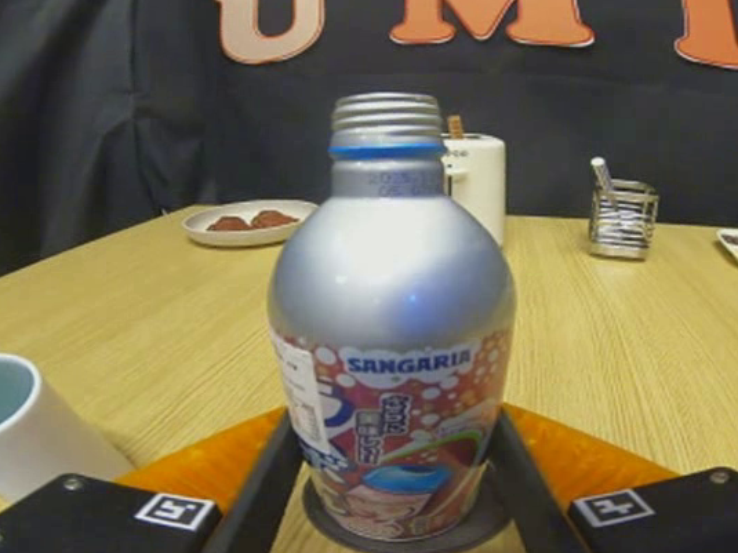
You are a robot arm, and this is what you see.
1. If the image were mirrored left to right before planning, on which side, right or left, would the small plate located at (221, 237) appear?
Right
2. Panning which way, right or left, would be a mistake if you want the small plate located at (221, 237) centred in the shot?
Right
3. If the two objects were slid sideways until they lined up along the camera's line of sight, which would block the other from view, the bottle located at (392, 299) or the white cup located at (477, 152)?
The bottle
